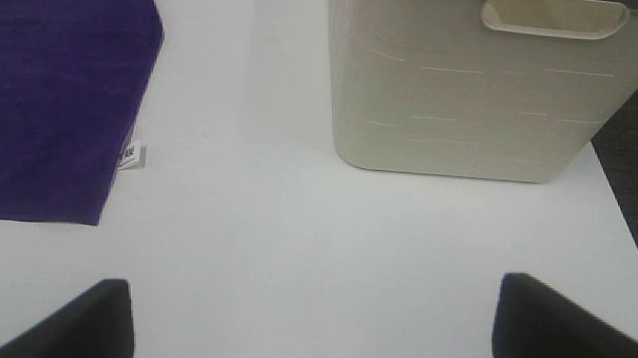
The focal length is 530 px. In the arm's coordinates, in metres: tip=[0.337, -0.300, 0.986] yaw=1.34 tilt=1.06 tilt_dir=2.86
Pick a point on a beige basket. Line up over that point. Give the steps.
Beige basket: at (470, 90)
Going straight down, the gripper lands: below the image
Gap right in the image: about 0.131 m
Gap up in the image: about 0.236 m
Image right, in the arm's axes = (cos(yaw), sin(yaw)) = (cos(1.34), sin(1.34)) = (0.229, 0.973)
Image up, in the arm's axes = (-sin(yaw), cos(yaw)) = (-0.973, 0.229)
Move = gap right * image right + gap up * image up = 0.131 * (0.229, 0.973) + 0.236 * (-0.973, 0.229) = (-0.200, 0.182) m
New position = tip + move = (0.337, -0.300) + (-0.200, 0.182) = (0.137, -0.118) m
Length of the move = sqrt((-0.200)^2 + 0.182^2) = 0.270 m
Already lined up (within 0.02 m)? 0.270 >= 0.02, so no
